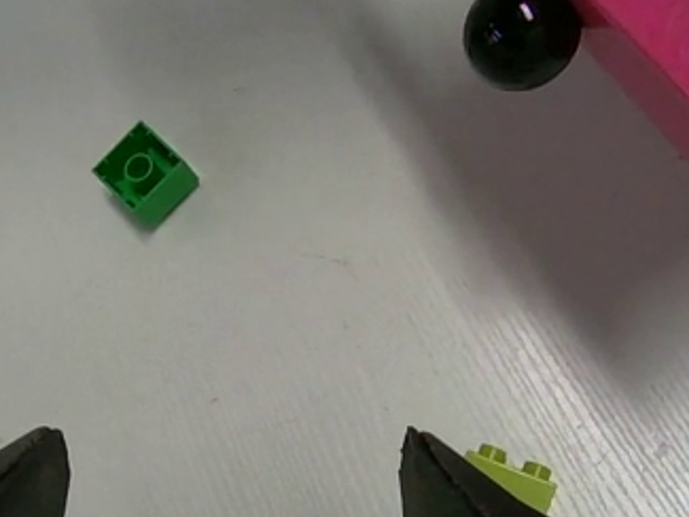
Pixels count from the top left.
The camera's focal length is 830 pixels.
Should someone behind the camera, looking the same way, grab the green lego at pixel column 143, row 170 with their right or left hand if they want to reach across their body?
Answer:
Right
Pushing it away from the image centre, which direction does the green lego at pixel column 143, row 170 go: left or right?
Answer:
Left
